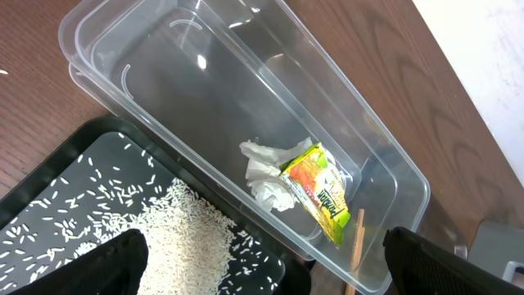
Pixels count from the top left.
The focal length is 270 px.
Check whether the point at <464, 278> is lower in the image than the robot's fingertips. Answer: yes
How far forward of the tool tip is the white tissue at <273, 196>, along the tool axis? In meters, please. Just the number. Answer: 0.146
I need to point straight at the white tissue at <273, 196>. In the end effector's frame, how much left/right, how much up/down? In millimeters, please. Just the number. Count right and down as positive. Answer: (10, 87)
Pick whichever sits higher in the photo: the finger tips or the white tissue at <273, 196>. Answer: the white tissue at <273, 196>
